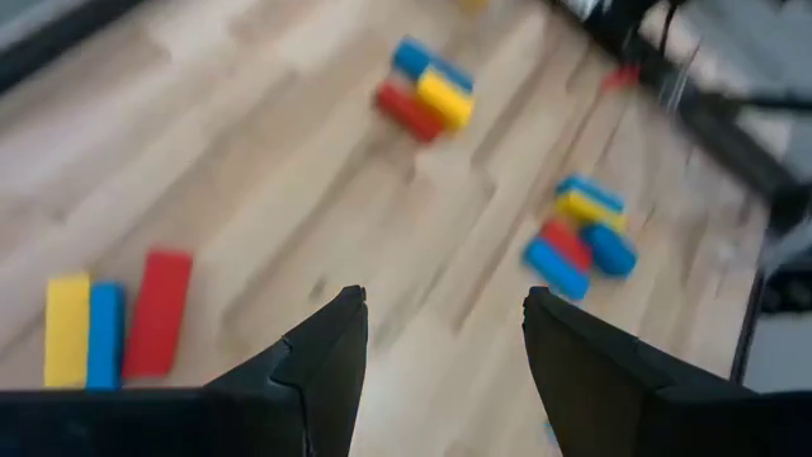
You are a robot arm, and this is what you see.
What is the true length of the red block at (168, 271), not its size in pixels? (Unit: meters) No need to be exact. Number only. 0.09
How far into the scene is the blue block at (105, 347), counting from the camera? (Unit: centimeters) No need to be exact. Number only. 27
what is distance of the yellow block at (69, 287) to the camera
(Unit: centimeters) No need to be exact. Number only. 28
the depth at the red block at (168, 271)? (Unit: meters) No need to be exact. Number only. 0.30
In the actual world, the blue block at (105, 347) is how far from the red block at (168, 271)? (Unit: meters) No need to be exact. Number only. 0.06
